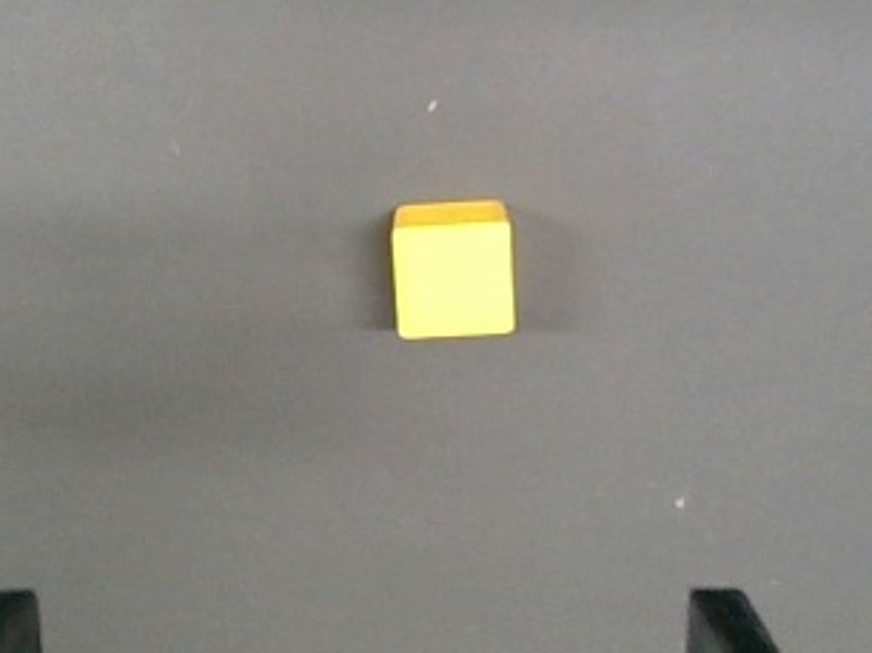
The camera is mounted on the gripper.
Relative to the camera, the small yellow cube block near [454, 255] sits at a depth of 48 centimetres.
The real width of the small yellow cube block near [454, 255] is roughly 5 centimetres.
